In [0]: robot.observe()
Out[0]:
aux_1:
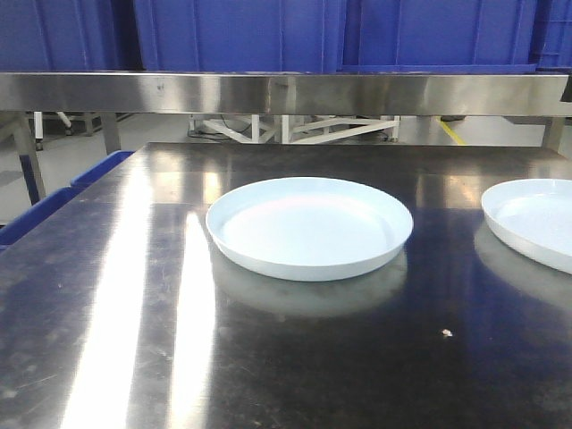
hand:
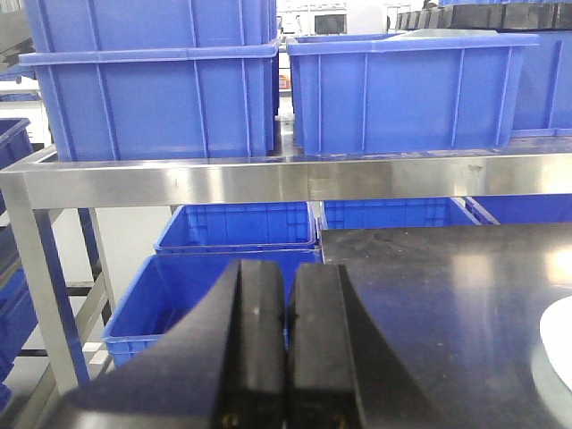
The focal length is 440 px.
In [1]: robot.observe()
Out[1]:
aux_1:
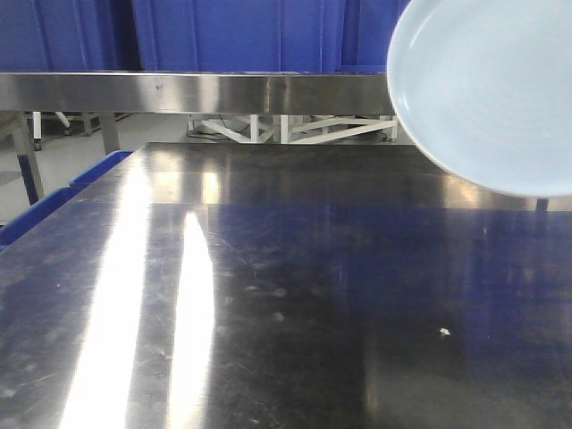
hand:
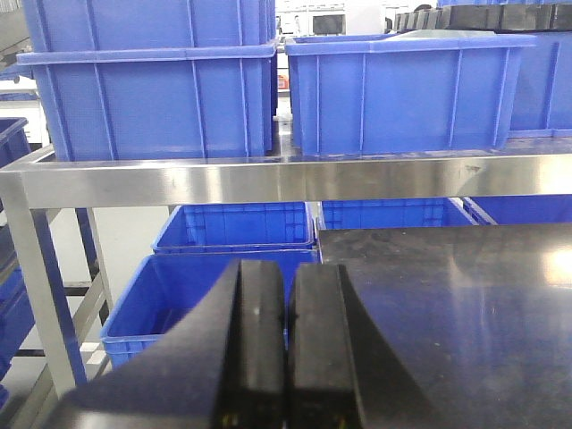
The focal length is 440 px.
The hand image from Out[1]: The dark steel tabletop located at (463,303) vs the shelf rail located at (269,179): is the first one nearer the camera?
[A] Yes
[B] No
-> [A]
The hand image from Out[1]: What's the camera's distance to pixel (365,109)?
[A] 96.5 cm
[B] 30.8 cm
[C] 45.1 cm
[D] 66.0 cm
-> [D]
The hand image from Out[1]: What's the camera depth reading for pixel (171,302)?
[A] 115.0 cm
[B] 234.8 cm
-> [A]
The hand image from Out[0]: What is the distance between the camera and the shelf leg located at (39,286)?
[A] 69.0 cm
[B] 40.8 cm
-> [A]
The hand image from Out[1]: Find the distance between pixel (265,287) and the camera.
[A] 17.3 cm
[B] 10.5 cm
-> [B]
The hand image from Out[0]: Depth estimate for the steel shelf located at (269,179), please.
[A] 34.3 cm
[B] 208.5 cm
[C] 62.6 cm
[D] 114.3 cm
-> [C]
